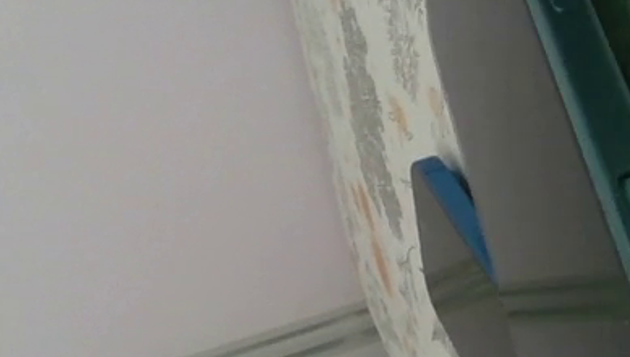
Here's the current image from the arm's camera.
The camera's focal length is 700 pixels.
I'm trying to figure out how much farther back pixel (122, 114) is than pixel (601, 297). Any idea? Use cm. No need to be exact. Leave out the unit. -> 45
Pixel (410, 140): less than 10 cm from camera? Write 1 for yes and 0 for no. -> 0
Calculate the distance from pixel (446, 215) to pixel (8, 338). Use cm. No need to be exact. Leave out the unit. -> 51
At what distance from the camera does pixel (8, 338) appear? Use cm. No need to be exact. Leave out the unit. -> 59
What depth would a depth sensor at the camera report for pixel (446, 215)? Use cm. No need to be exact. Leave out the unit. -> 20
